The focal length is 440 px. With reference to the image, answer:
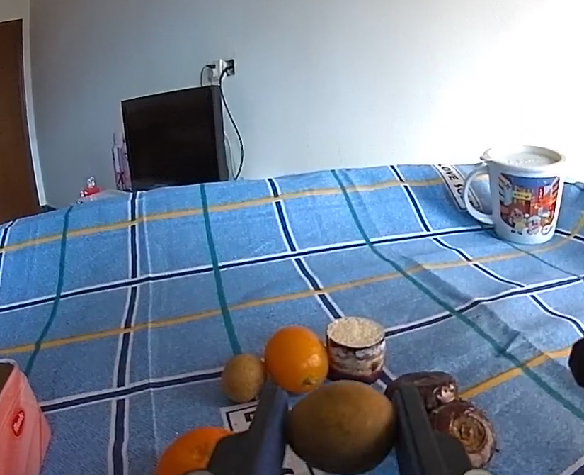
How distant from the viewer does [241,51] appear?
5.481 ft

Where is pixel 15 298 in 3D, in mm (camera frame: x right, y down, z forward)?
(-271, 50, 358)

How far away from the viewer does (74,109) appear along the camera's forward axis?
2949mm

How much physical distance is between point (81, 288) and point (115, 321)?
0.245ft

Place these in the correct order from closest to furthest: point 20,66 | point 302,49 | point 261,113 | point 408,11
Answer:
point 408,11, point 302,49, point 261,113, point 20,66

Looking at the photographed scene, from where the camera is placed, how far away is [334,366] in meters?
0.235

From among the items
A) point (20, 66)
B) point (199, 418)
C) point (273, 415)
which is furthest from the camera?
point (20, 66)

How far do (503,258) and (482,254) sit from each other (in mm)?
22

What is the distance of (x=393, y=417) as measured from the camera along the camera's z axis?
0.102m

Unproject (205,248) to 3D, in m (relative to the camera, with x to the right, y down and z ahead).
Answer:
(-0.085, 0.010, 0.419)

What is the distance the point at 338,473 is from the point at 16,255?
422 mm

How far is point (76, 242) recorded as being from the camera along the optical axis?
0.407m

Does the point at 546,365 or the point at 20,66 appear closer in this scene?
the point at 546,365

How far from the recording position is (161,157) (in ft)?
6.346

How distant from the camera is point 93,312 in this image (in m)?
0.340

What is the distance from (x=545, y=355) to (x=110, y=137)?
285.9 centimetres

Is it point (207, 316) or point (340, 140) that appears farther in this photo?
point (340, 140)

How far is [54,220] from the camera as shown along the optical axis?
424 mm

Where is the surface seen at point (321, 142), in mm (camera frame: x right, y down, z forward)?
(102, -342, 1539)

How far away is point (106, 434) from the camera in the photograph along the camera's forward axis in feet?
0.670

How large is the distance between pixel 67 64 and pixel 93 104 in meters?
0.618

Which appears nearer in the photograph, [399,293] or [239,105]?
[399,293]

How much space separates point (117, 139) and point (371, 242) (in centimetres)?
227.3
